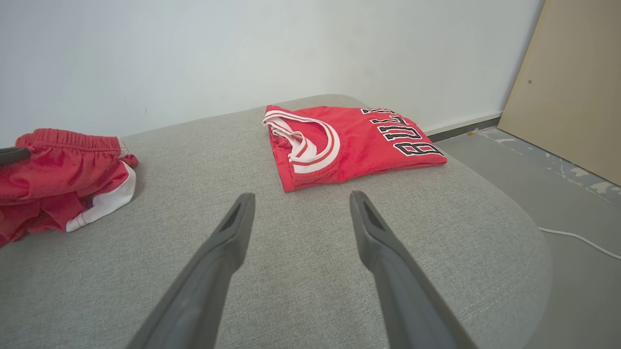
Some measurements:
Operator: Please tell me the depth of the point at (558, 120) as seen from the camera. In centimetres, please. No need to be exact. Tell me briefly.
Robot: Estimated at 75 centimetres.
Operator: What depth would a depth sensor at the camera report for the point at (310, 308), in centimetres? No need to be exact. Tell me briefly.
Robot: Around 18 centimetres.
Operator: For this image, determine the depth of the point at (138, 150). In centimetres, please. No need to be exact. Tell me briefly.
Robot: 36 centimetres from the camera.
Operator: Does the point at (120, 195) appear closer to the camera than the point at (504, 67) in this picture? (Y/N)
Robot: Y
